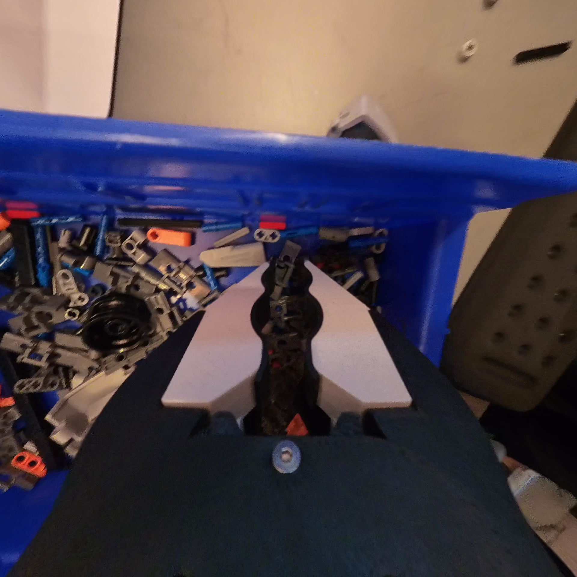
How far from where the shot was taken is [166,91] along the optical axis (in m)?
0.133

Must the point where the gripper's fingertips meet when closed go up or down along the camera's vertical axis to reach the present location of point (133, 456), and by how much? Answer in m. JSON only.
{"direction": "down", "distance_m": 0.052}

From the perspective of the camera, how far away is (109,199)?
9.7cm

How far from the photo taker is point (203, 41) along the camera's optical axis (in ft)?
0.423

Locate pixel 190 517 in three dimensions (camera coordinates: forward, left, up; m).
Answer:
(0.041, 0.017, -0.039)

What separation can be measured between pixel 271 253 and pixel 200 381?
0.333 ft

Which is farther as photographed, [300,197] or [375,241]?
[375,241]

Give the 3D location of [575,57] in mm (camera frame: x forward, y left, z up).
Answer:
(148, -176, 142)

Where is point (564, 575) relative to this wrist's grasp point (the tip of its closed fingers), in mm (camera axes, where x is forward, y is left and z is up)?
(54, -234, -259)

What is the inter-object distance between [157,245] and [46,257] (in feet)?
0.197

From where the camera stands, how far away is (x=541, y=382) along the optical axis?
0.181m

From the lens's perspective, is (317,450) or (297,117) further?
(297,117)

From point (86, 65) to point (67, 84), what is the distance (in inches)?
0.55

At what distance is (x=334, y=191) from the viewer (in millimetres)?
79

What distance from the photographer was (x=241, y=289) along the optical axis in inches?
4.17

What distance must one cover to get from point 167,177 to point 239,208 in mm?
44

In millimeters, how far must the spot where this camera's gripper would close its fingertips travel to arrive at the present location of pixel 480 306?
137

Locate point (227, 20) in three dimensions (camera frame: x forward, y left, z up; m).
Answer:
(0.128, 0.032, 0.141)

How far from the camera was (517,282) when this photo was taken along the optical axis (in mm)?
162

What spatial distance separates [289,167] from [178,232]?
0.337 ft

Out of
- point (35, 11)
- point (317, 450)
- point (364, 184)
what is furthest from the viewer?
point (35, 11)

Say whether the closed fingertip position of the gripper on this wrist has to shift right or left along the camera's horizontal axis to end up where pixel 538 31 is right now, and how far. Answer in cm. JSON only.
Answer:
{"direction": "right", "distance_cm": 14.8}

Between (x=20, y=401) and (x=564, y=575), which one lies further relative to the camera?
(x=564, y=575)

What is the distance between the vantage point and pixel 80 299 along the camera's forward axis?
0.487 ft

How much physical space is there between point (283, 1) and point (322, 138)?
143 mm

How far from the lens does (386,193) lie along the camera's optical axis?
80 millimetres

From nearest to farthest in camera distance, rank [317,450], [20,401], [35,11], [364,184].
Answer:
[317,450]
[364,184]
[35,11]
[20,401]
